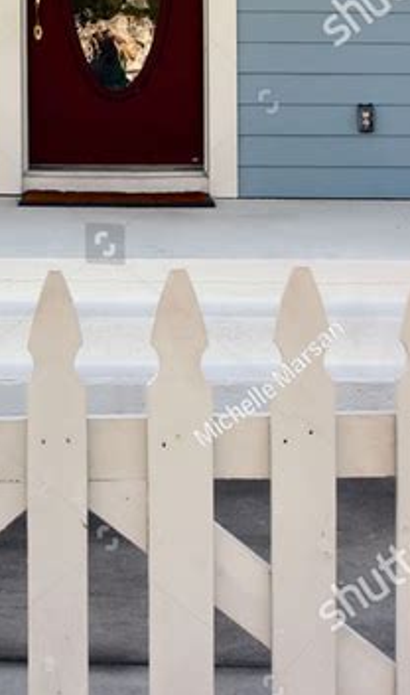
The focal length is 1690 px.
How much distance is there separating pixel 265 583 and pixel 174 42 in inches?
247

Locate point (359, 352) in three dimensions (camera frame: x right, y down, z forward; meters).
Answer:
(0.52, 0.02, 5.78)

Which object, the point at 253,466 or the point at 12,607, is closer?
the point at 253,466

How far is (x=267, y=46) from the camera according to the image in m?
8.22

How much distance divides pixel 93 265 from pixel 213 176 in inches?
92.4

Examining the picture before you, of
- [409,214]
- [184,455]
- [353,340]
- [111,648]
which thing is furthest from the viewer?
[409,214]

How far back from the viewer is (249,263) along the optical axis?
19.8 feet

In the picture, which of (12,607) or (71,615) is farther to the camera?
(12,607)

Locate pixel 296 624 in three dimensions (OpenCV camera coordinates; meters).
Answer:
(0.13, 0.38, 2.36)

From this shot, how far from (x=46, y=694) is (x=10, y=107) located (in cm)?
609

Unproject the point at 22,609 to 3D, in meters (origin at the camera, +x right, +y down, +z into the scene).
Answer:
(-0.54, 0.78, 5.03)

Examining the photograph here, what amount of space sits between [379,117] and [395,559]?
6.07m

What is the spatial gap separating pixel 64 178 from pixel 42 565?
606cm

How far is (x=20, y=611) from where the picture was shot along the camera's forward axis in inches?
196

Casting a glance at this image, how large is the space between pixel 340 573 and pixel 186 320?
11.0 ft

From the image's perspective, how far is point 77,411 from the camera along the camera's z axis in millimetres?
2310

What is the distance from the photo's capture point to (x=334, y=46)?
27.0ft

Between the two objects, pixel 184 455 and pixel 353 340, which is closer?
pixel 184 455

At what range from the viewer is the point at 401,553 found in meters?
2.35

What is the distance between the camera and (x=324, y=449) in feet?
7.68

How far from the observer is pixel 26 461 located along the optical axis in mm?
2338

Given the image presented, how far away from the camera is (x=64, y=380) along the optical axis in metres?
2.31

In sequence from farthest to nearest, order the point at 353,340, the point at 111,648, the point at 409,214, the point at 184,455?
1. the point at 409,214
2. the point at 353,340
3. the point at 111,648
4. the point at 184,455
